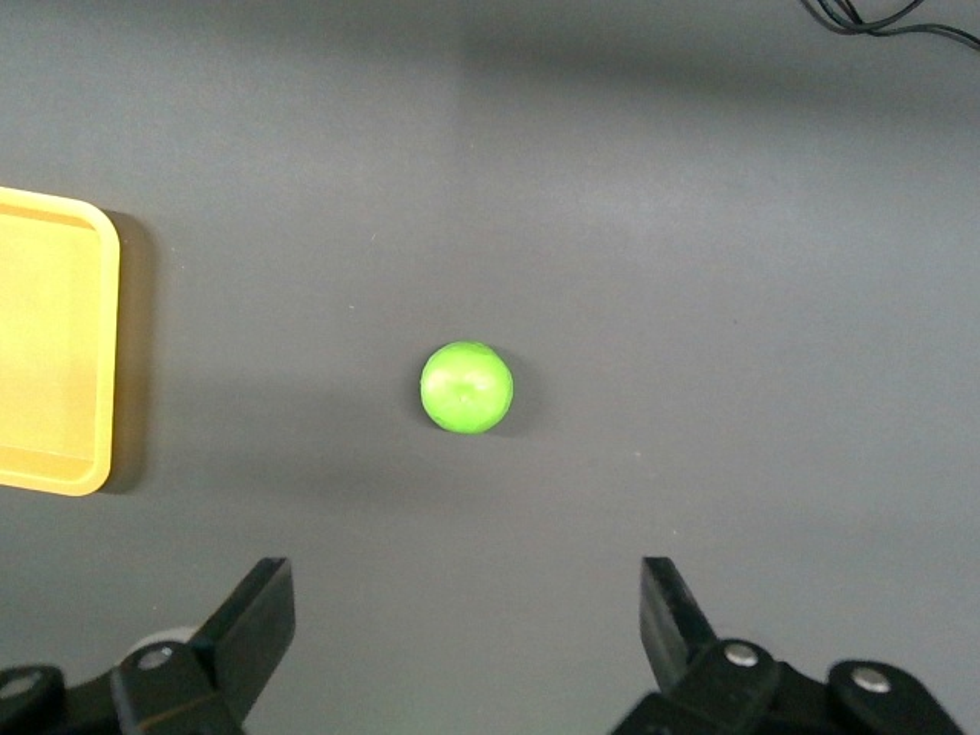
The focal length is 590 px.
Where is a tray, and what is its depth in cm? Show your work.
Position in the image: (54, 362)
Opposite edges: (60, 198), (60, 493)
Apparent size = 493 - 198 = 295 px
True size: about 26.3 cm
Distance from the camera = focal length * true size / apparent size = 590 * 26.3 / 295 = 52.6 cm
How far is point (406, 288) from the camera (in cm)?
52.0
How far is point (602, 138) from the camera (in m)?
0.492
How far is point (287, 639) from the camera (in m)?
0.146
